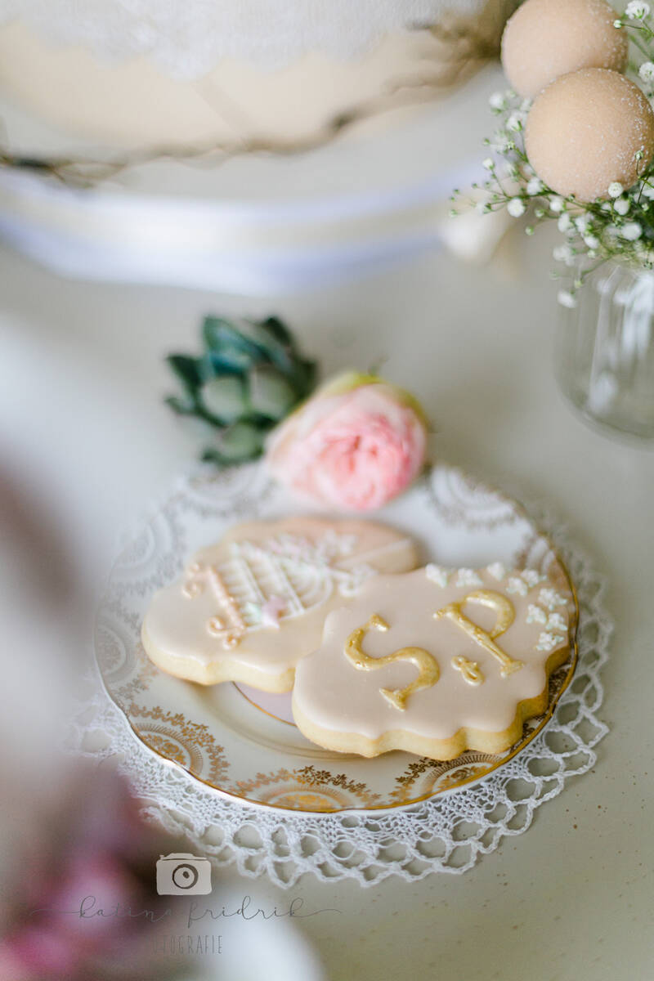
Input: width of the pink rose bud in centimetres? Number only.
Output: 5.6
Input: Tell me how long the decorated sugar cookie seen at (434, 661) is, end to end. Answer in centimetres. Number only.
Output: 9.0
